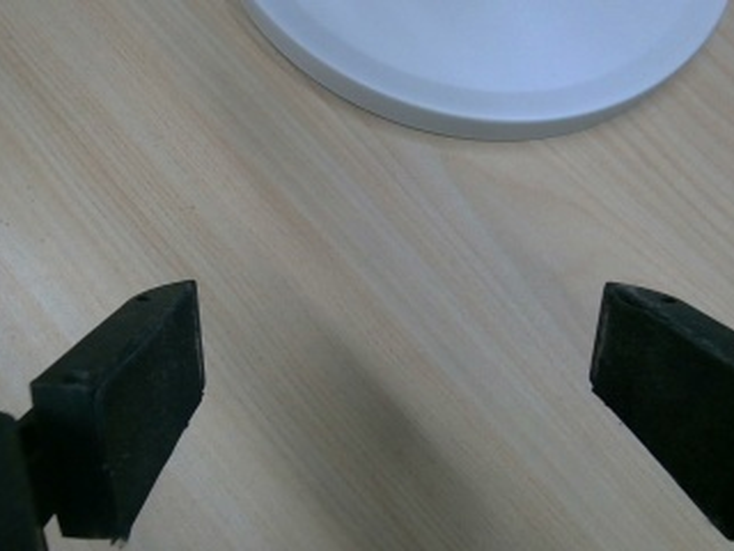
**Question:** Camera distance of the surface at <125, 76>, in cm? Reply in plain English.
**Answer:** Along the camera's viewing axis, the surface at <125, 76> is 16.9 cm out.

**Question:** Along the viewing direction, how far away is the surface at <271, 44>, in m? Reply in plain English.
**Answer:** From the viewpoint of this photo, the surface at <271, 44> is 0.178 m away.

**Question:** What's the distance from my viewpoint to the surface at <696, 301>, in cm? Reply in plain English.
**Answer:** The surface at <696, 301> is at a depth of 17.5 cm.

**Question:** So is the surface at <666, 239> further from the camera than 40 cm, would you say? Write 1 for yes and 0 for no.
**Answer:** 0

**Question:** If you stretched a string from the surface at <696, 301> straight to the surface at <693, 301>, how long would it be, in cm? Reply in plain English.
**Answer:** Going straight from the surface at <696, 301> to the surface at <693, 301> covers 0.1 cm.

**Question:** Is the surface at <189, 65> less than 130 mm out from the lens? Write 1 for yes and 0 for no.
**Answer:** 0

